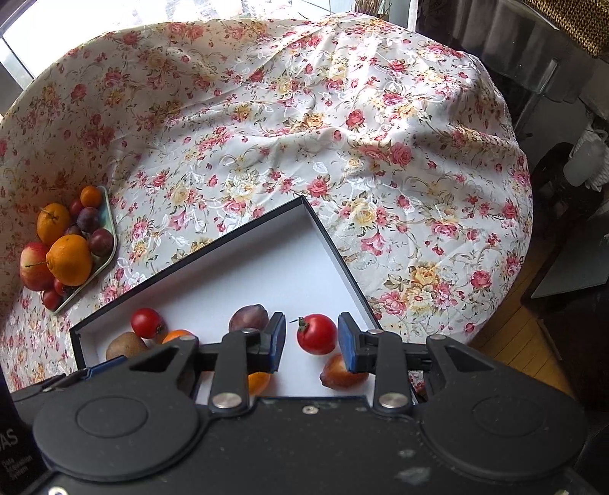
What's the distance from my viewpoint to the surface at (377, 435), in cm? About 4.6 centimeters.
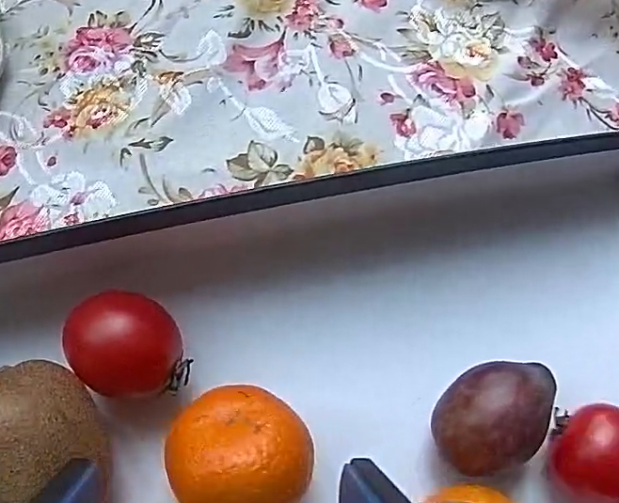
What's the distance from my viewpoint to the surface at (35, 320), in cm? About 22.4 centimeters.
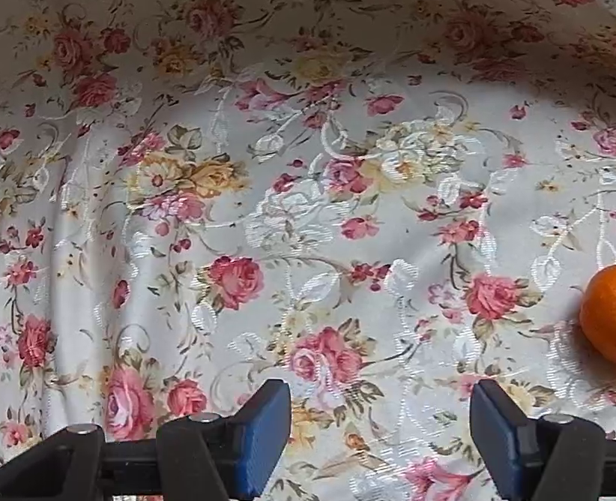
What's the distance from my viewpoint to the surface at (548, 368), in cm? About 22.0 centimeters.
